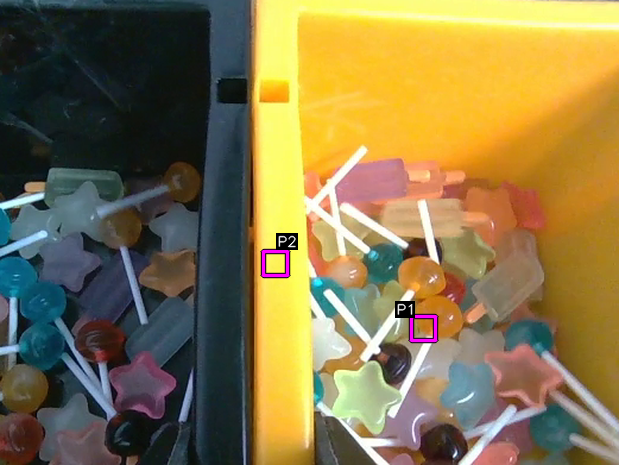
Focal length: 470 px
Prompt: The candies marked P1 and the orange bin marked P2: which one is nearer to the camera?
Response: The orange bin, I think.

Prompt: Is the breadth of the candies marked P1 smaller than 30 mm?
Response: yes

